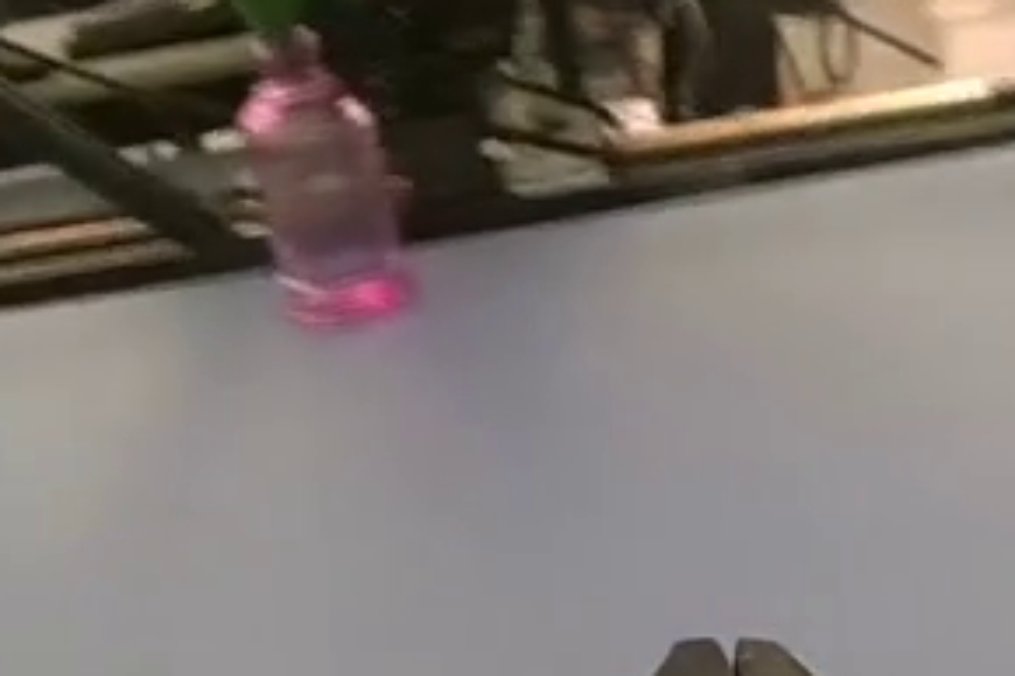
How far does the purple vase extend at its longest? 5 inches.
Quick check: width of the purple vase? 2 inches.
